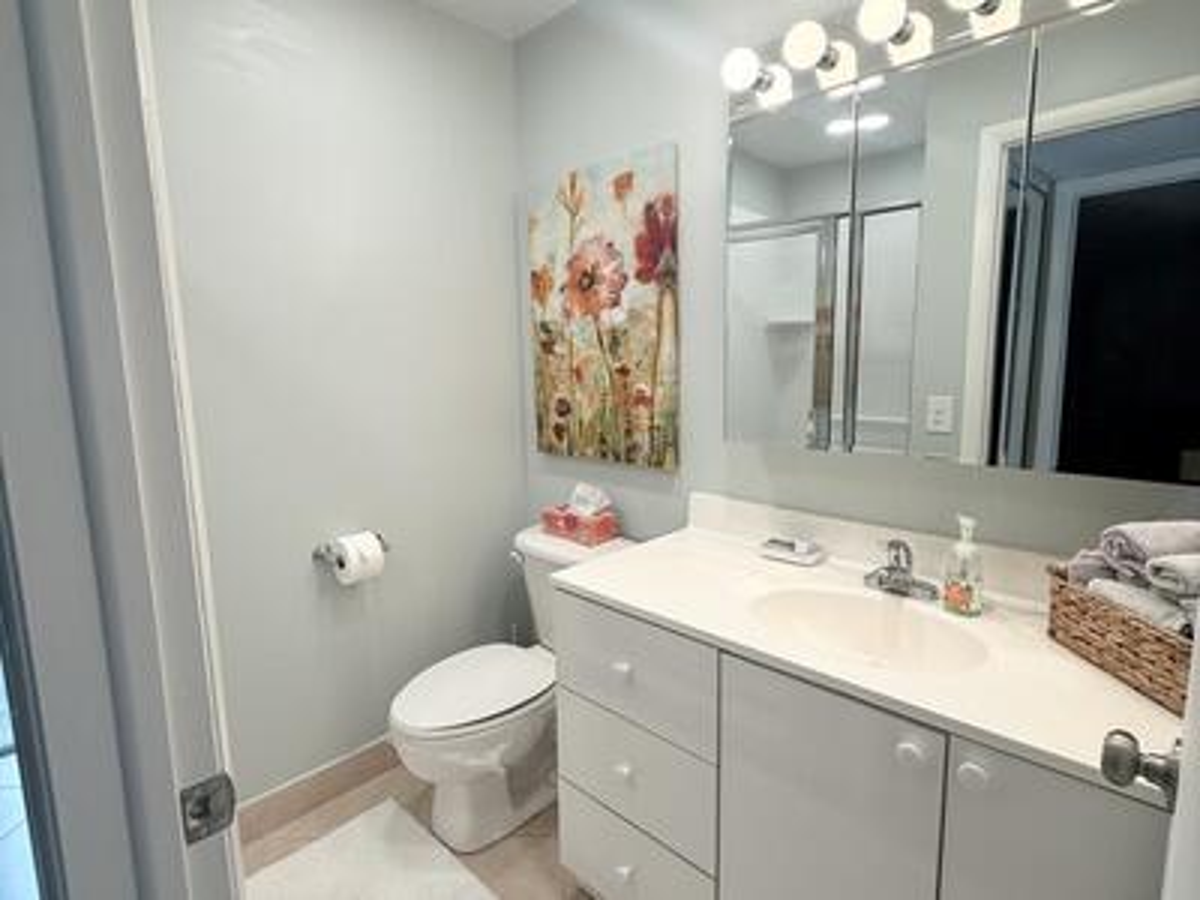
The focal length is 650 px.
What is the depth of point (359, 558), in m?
1.811
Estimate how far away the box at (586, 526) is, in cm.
208.2
